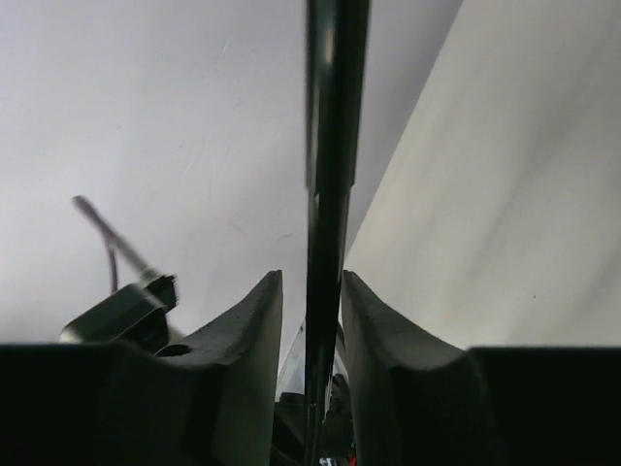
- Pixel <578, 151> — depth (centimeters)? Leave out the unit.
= 35.3
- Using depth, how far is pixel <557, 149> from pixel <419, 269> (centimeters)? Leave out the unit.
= 22.5
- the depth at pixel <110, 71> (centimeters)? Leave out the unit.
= 56.4
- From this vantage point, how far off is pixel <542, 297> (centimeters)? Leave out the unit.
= 34.8
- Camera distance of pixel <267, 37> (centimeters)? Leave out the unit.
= 60.0
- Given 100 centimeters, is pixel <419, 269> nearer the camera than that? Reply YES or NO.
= YES
